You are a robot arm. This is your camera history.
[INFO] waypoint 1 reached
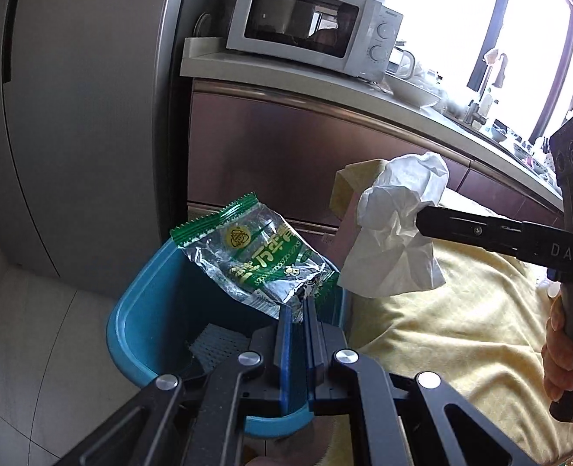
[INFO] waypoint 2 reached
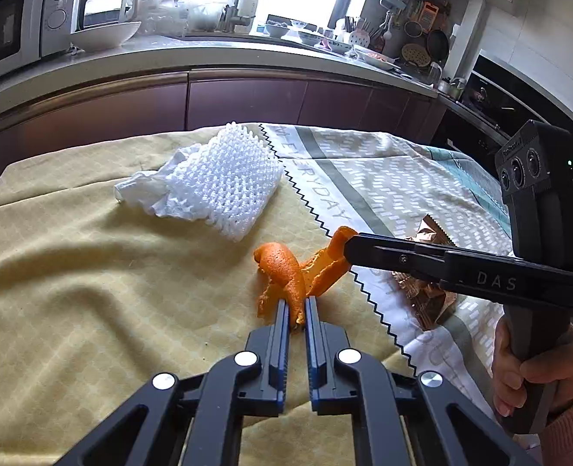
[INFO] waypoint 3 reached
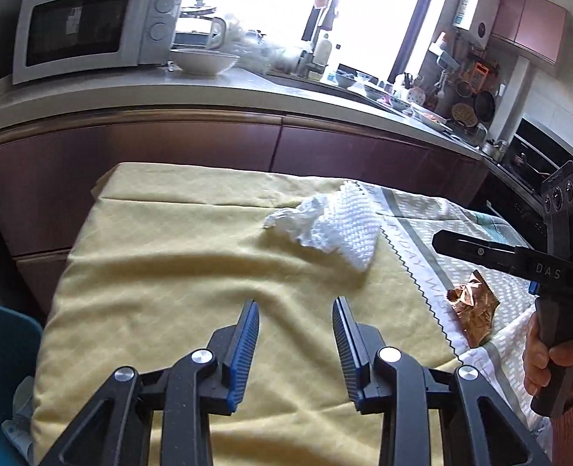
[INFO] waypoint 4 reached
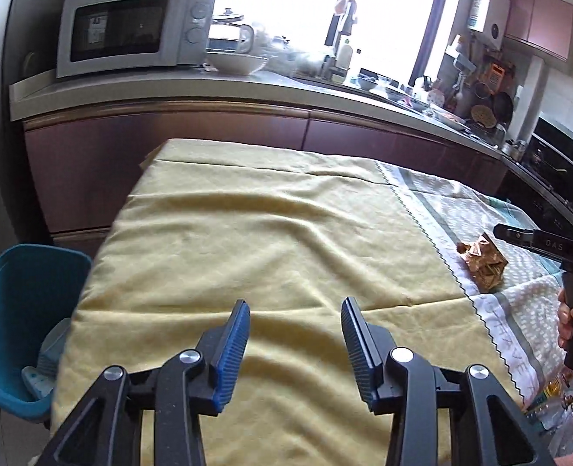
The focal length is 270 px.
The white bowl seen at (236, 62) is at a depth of 0.606 m.
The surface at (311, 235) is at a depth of 0.265 m.
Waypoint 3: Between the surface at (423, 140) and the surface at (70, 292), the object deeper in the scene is the surface at (423, 140).
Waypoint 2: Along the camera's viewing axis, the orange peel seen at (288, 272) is 0.149 m out.
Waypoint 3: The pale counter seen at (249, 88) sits 0.499 m from the camera.
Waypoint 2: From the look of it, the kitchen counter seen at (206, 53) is 0.429 m from the camera.
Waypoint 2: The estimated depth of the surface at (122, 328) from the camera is 0.128 m.
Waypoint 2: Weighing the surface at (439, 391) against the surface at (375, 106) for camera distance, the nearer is the surface at (439, 391).
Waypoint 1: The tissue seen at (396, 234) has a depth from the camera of 0.149 m.
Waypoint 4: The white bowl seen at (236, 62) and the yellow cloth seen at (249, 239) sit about 0.601 m from each other.
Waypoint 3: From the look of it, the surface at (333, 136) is 0.669 m from the camera.
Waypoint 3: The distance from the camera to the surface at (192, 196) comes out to 0.295 m.
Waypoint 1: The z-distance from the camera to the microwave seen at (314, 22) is 0.536 m.
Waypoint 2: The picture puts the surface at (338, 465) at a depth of 0.102 m.
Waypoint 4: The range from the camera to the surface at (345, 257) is 0.251 m.
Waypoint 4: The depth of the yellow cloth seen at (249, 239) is 0.242 m.
